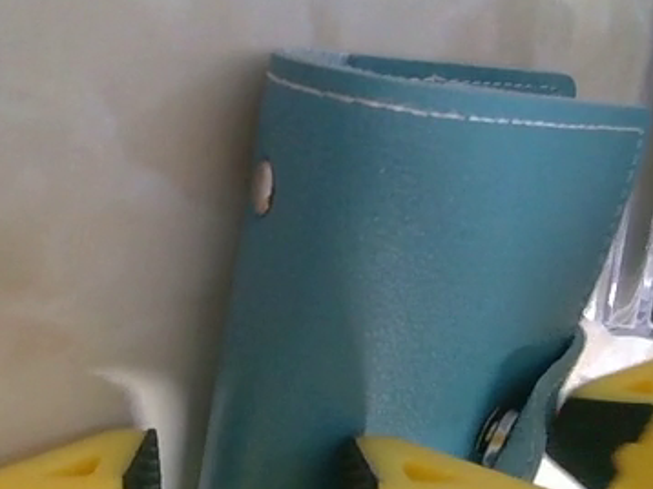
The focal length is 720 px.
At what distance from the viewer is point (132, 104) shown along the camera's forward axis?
7.6cm

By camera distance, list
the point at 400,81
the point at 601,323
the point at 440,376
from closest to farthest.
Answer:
the point at 400,81 < the point at 440,376 < the point at 601,323

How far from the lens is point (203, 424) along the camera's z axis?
0.103 metres

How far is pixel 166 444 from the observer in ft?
0.325

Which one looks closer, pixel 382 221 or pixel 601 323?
pixel 382 221

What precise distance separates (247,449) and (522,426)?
46mm

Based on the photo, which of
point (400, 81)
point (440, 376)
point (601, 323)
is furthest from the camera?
point (601, 323)

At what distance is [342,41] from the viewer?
9.6cm

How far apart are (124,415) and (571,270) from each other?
6.5cm

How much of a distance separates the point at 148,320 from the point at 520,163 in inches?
1.94

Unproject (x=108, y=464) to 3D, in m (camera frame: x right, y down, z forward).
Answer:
(-0.024, 0.024, 0.079)

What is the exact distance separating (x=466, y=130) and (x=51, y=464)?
5.9 cm

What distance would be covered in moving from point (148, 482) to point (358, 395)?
1.10 inches

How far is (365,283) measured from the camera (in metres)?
0.085

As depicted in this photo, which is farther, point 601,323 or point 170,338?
point 601,323

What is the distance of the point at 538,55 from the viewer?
13.4 centimetres

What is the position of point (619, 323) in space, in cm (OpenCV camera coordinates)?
(7.9, 2.1, 20.6)

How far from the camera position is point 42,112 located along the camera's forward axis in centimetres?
6.9

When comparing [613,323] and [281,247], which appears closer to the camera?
[281,247]

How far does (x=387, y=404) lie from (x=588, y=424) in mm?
61

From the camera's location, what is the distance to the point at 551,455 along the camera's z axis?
0.144 metres

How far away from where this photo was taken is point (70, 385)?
84 mm

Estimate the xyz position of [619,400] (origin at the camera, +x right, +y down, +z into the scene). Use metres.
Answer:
(0.052, 0.028, 0.136)
